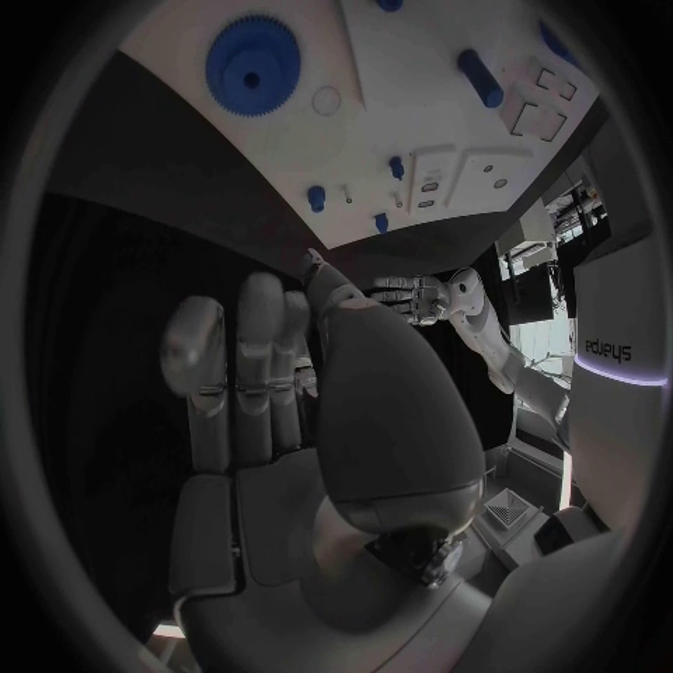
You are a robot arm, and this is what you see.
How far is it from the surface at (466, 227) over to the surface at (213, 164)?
45.9 centimeters
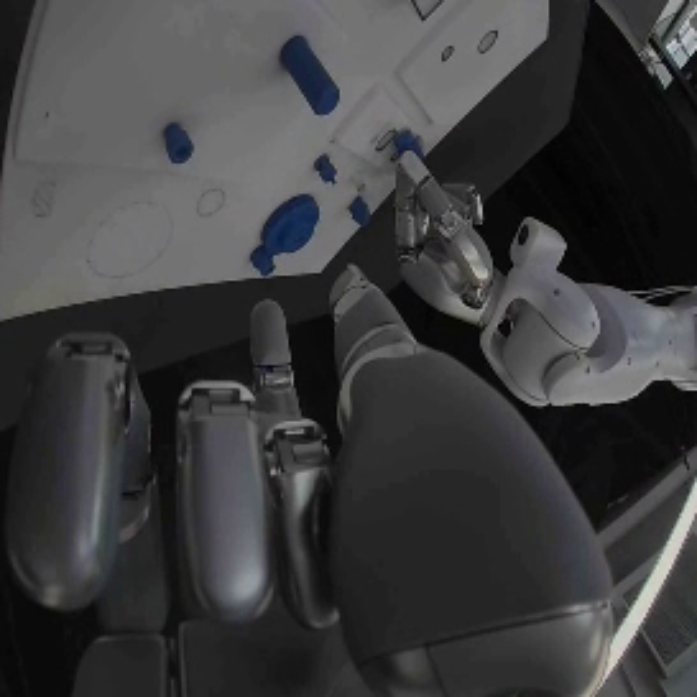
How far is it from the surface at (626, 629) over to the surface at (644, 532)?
130.8 centimeters
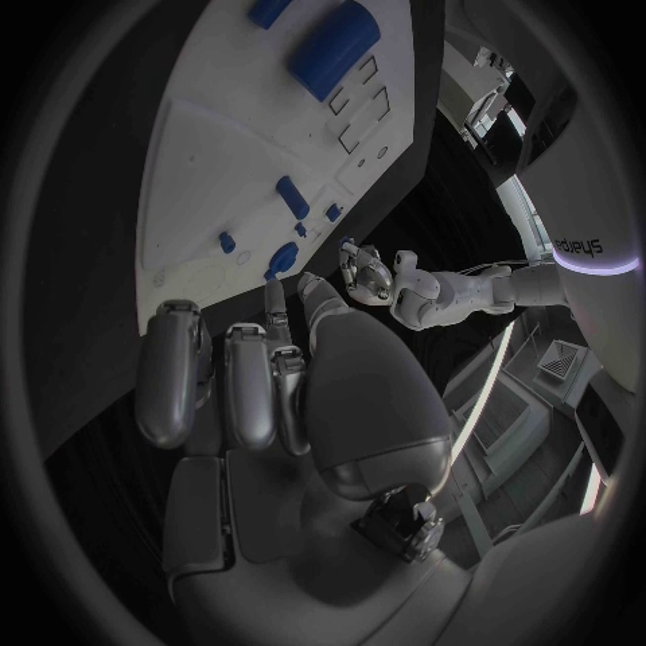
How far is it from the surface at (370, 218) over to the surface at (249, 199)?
52.3 centimeters
